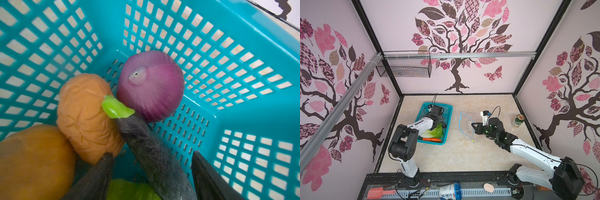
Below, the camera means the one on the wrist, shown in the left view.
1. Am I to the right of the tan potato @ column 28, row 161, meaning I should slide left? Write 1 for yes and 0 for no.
1
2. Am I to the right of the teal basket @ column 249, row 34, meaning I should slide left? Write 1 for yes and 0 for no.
0
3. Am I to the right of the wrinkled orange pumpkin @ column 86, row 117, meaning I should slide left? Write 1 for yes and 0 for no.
1
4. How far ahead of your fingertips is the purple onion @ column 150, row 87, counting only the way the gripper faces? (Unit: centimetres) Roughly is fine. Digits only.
3
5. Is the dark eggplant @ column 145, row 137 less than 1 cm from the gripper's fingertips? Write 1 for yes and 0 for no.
0
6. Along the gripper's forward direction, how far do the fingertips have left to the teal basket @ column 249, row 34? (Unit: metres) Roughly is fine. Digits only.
0.03
